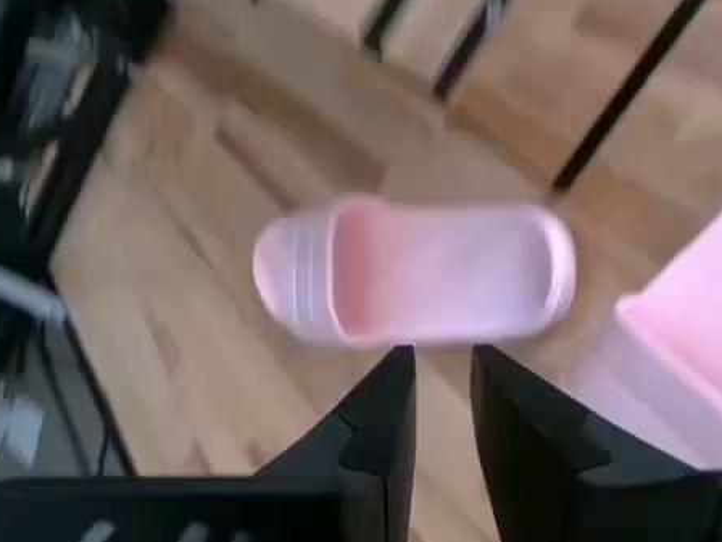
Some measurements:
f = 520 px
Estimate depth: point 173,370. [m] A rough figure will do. Around 0.54 meters
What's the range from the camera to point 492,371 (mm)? Around 90 millimeters
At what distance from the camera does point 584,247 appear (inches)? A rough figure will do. Around 12 inches
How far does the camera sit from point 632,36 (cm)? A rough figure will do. Around 29 centimeters
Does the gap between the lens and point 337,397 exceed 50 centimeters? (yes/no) No
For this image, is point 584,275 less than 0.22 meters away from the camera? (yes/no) No
